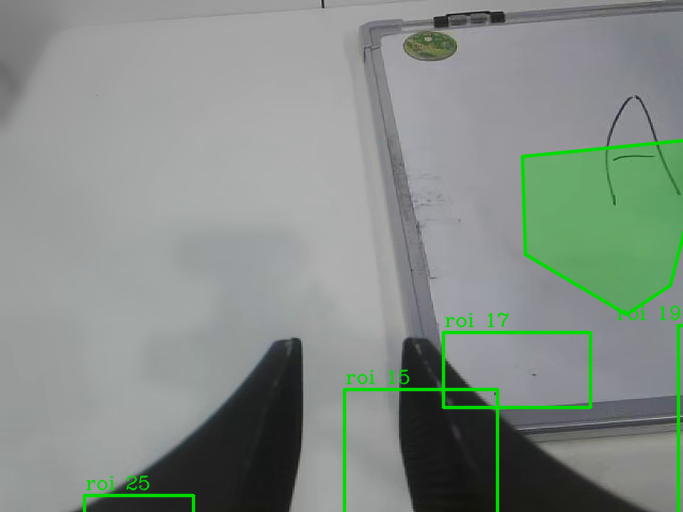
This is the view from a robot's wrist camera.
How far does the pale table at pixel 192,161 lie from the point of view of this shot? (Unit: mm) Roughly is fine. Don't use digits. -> four hundred fifty-four millimetres
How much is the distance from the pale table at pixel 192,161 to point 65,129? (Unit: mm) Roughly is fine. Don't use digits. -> one hundred thirty-three millimetres
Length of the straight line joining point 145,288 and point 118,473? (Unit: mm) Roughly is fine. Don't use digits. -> one hundred twenty-four millimetres
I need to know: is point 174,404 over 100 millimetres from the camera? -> yes
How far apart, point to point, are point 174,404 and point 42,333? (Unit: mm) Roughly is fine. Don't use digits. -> one hundred eleven millimetres
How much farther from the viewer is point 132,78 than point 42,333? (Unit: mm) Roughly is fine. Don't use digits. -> one hundred seventy-seven millimetres
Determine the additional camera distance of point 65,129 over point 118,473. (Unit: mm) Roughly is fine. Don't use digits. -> one hundred eighty-eight millimetres
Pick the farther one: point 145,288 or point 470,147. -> point 470,147
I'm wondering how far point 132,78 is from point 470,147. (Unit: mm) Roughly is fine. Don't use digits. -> three hundred forty-one millimetres
